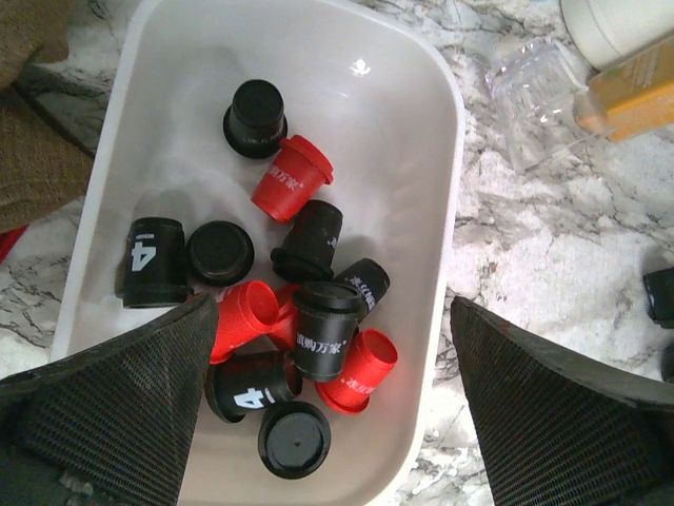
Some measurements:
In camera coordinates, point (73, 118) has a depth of 219 mm.
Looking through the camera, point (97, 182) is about 161 mm away.
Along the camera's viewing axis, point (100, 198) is 161 mm out.
